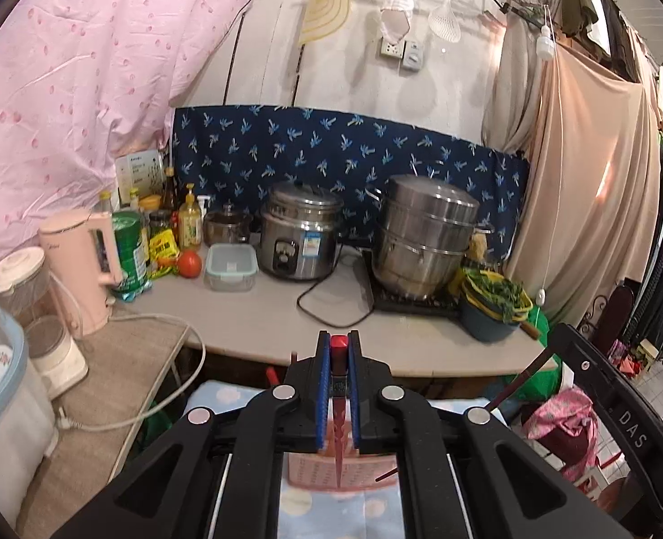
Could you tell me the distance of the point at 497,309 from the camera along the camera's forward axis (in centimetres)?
63.1

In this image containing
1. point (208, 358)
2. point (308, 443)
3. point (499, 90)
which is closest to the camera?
point (308, 443)

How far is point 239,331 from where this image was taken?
1.975ft

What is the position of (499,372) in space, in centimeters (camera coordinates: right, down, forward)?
(44.6, 27.7, 60.7)

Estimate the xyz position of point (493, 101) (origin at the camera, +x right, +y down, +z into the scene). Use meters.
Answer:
(0.690, -0.717, 0.877)

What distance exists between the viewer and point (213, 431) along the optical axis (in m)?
0.066

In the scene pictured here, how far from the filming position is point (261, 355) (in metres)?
0.554

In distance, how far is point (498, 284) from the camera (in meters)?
0.664

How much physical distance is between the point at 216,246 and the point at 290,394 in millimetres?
811

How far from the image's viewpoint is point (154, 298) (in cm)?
62.6

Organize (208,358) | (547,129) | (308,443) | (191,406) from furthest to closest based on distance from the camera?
(547,129), (208,358), (191,406), (308,443)

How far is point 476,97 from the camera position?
0.901 metres

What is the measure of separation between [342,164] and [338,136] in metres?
0.103

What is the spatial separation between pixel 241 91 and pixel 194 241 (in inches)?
24.19

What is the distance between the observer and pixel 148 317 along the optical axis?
1.725 ft

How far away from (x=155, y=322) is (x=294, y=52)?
3.393 ft

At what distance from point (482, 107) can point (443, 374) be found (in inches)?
42.58

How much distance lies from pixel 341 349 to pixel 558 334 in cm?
13.8

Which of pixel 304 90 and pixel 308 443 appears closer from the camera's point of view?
pixel 308 443

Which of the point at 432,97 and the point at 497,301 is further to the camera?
the point at 432,97

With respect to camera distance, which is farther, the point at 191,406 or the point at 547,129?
the point at 547,129

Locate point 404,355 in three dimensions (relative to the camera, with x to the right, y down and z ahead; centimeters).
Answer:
(17.3, 20.7, 62.4)

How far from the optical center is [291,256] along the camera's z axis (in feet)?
2.526
